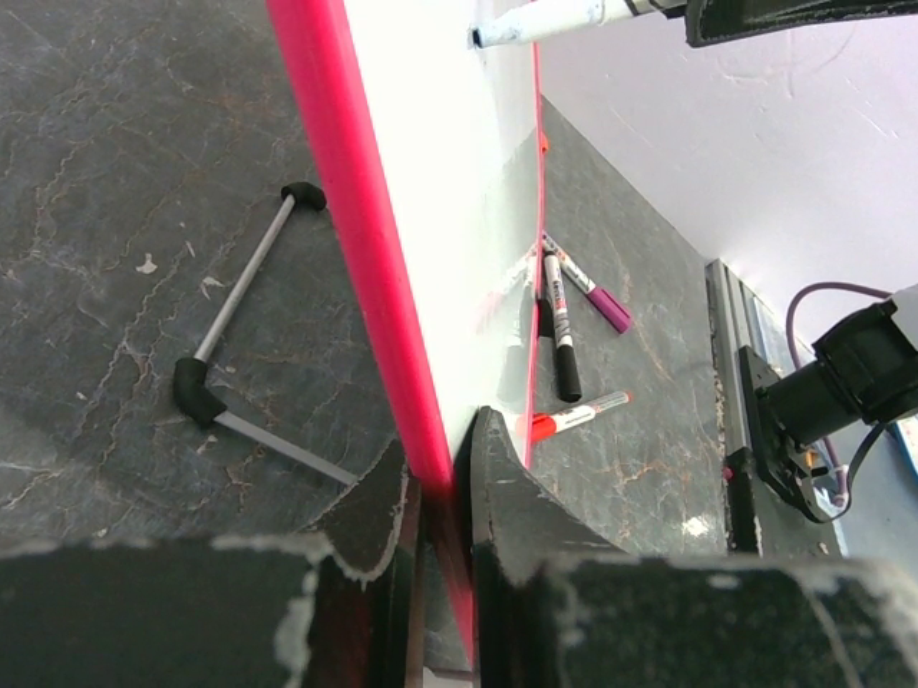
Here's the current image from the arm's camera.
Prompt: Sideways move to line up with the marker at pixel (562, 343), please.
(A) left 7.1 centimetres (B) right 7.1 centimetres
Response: (B)

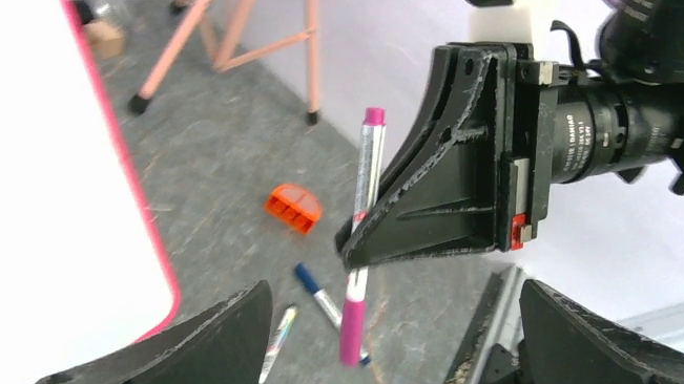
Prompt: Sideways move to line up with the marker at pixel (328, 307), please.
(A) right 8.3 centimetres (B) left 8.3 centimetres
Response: (B)

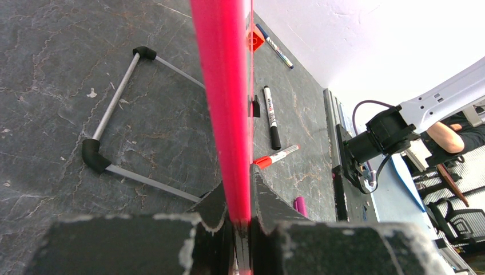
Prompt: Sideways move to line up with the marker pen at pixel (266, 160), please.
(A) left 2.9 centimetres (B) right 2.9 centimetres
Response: (B)

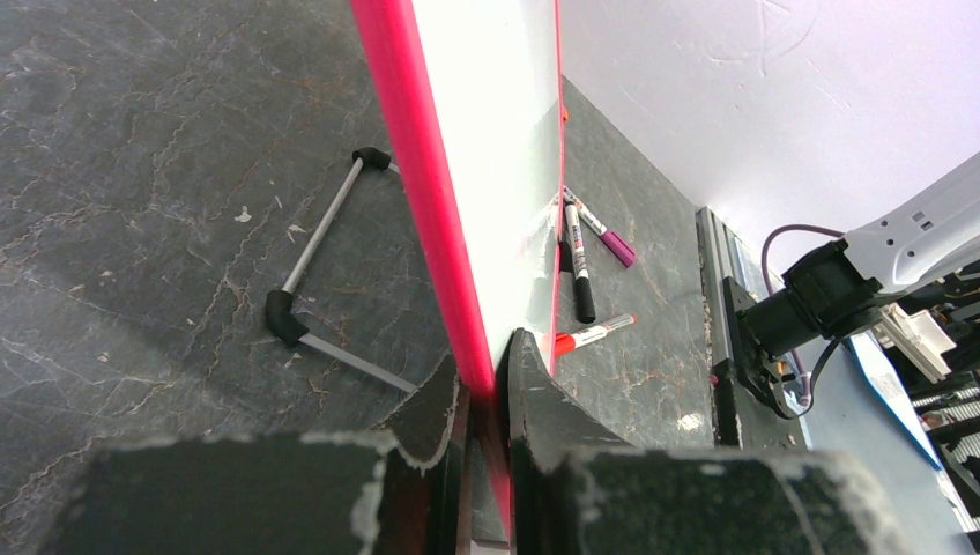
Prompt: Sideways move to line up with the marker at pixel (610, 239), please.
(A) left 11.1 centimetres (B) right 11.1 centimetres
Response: (B)

